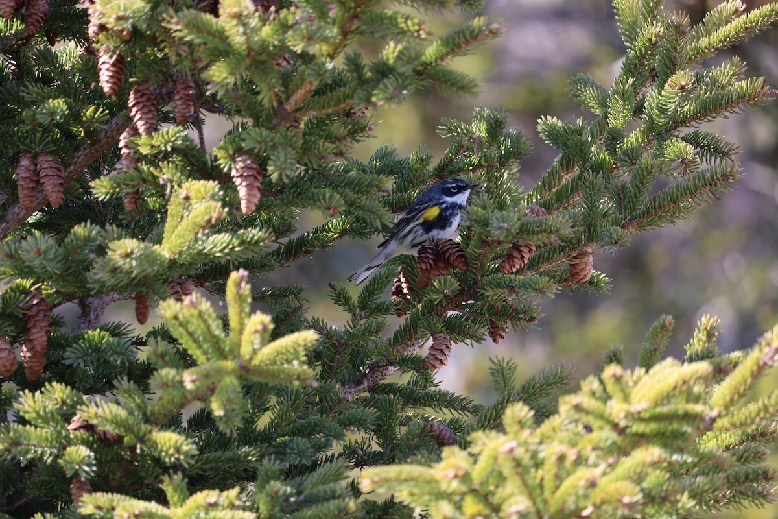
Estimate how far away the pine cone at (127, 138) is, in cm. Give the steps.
Opposite edges: (133, 124), (122, 155)
Real size ≈ 2.8 cm
Size in pixels = √((133 - 122)² + (155 - 124)²) = 33 px
Focal length ≈ 13200 px
Distance = focal length × real size / size in pixels = 13200 × 2.8 / 33 = 1120.0 cm
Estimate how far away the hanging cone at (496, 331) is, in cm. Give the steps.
Opposite edges: (494, 320), (494, 343)
Real size ≈ 1.9 cm
Size in pixels = 343 - 320 = 23 px
Distance = focal length × real size / size in pixels = 13200 × 1.9 / 23 = 1090.4 cm
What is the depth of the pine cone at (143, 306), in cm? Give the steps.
Opposite edges: (142, 292), (143, 324)
Real size ≈ 2.7 cm
Size in pixels = √((143 - 142)² + (324 - 292)²) = 32 px
Distance = focal length × real size / size in pixels = 13200 × 2.7 / 32 = 1113.8 cm
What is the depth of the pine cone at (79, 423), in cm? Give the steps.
Opposite edges: (67, 426), (94, 426)
Real size ≈ 2.2 cm
Size in pixels = 94 - 67 = 27 px
Distance = focal length × real size / size in pixels = 13200 × 2.2 / 27 = 1075.6 cm
